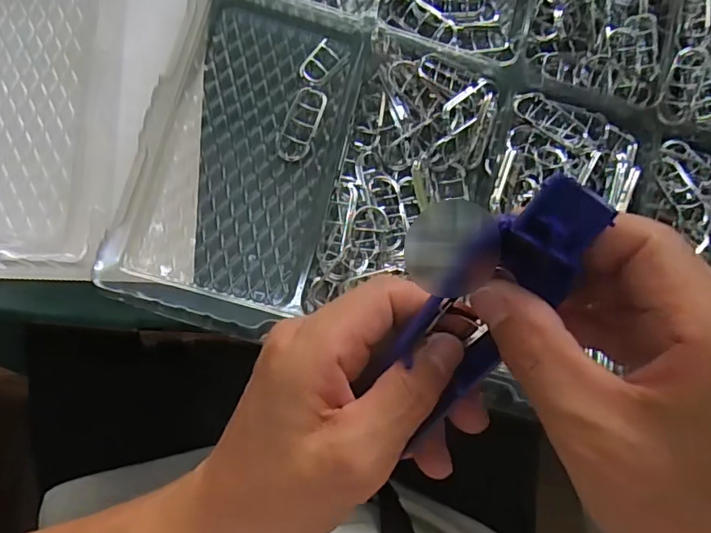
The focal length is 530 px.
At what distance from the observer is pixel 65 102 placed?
326mm

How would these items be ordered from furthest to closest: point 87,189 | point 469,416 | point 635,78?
point 635,78
point 87,189
point 469,416

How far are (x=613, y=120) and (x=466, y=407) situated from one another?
266mm

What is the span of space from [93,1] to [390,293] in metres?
0.285

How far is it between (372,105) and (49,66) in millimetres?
214

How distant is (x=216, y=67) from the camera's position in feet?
1.133

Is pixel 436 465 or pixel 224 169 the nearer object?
pixel 436 465

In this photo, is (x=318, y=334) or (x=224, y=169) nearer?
(x=318, y=334)

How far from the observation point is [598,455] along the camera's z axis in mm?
172

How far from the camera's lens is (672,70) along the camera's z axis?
15.82 inches

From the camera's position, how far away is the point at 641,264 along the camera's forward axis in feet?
0.592

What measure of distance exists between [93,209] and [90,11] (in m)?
0.136

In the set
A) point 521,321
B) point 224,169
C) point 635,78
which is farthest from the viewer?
point 635,78

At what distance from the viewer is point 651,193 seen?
1.260 feet

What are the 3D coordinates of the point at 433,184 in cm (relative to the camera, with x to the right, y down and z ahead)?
(5.1, -5.5, 35.9)

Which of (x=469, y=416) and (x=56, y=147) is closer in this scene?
(x=469, y=416)

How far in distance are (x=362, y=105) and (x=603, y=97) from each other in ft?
0.561

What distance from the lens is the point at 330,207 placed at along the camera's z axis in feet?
1.124

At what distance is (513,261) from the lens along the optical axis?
204 mm

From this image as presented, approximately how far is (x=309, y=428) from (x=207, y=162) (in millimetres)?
204

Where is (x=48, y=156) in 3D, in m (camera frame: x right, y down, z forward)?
(-0.194, -0.070, 0.318)

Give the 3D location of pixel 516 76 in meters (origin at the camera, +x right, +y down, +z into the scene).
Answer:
(0.109, -0.130, 0.372)

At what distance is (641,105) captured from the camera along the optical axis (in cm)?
38.5
